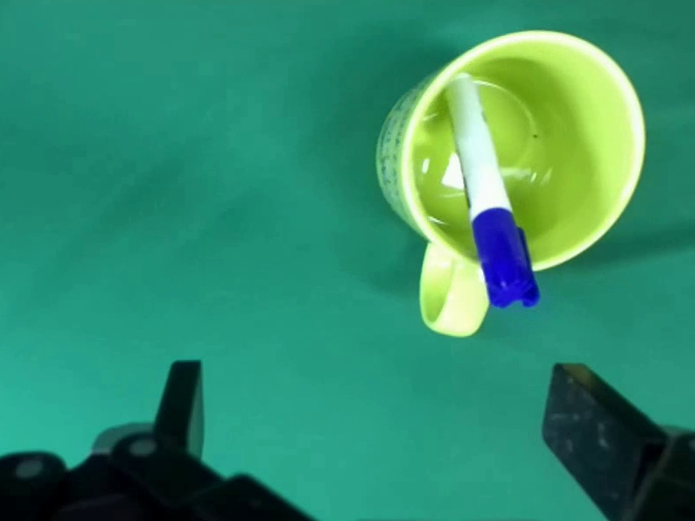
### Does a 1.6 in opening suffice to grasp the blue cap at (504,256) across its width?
yep

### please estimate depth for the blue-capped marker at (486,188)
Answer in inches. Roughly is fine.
10 in

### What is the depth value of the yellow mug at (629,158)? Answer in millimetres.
234 mm

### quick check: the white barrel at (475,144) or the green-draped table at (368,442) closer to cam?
the white barrel

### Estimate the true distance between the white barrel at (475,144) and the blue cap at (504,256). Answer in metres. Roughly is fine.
0.06 m

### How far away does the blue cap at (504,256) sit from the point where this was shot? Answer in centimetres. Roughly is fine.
23 cm

